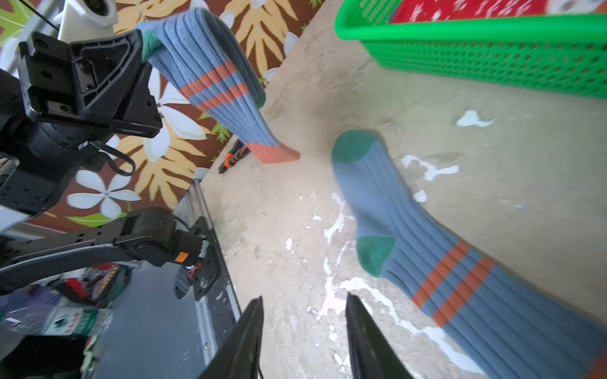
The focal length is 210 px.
Prompt: How much distance lies between the surface at (x=505, y=366) and the surface at (x=423, y=180), point to point in meters?
Response: ~0.155 m.

Prompt: Is the surface at (x=423, y=180) more in the foreground than the surface at (x=50, y=222)?
Response: Yes.

Prompt: What's the z-distance of the surface at (x=433, y=47) from the camera in meters?
Response: ~0.228 m.

